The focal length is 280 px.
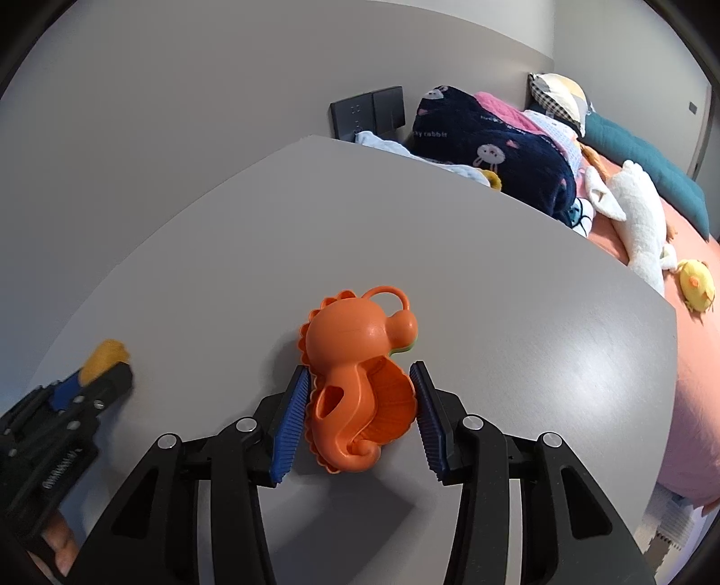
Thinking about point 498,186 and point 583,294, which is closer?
point 583,294

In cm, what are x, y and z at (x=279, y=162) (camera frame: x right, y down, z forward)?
(-9.8, -17.0, 29.4)

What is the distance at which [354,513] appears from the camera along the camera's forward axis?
0.320 feet

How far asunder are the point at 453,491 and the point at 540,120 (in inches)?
41.57

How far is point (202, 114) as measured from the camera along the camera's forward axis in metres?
0.212

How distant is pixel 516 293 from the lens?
157 millimetres

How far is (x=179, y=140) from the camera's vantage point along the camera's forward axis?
0.691 feet

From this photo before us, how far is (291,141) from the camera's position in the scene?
32.5cm

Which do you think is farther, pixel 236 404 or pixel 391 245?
pixel 391 245

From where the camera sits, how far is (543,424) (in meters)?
0.109

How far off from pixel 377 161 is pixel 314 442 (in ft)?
0.888

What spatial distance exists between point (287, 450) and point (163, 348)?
142 mm

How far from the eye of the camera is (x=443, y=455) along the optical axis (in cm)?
6.8

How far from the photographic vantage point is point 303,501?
10.2 centimetres

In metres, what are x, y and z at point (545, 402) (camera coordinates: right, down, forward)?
(0.098, 0.053, 0.116)

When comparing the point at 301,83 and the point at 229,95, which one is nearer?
the point at 229,95

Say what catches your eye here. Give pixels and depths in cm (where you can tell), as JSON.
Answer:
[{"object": "navy blanket", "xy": [490, 152], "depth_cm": 33.6}, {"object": "table", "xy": [494, 278], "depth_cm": 16.6}, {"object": "teal pillow", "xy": [647, 162]}, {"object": "dark wall socket", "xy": [367, 110], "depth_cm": 37.5}, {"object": "orange plastic seahorse toy", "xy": [355, 359], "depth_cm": 10.5}, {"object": "yellow chick", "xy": [695, 284]}]

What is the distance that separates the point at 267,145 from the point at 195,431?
330mm
